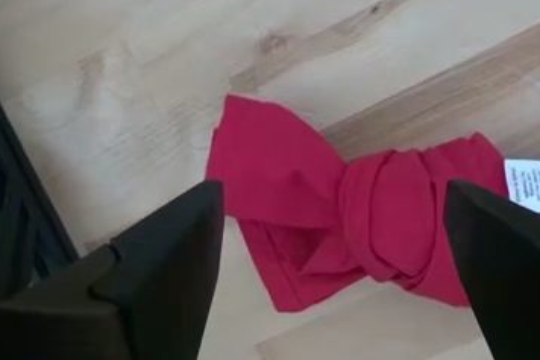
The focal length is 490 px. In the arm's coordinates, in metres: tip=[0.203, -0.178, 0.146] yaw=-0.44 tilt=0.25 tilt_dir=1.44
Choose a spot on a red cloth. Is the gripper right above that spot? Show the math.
Red cloth: at (339, 219)
Going straight down, the gripper lands at: (336, 122)
Offset right in the picture ≈ 0.002 m
Offset up in the picture ≈ -0.041 m
Picture right, in the arm's axes = (cos(yaw), sin(yaw)) = (cos(-0.44), sin(-0.44)) = (0.905, -0.426)
Picture up, in the arm's axes = (-sin(yaw), cos(yaw)) = (0.426, 0.905)
Move = offset right × picture right + offset up × picture up = 0.002 × (0.905, -0.426) + (-0.041) × (0.426, 0.905) = (-0.016, -0.038) m
New position = tip + move = (0.203, -0.178) + (-0.016, -0.038) = (0.187, -0.216) m
Distance to move = √((-0.016)² + (-0.038)²) = 0.041 m
Lined up (within 0.02 m)? 0.041 ≥ 0.02, so no
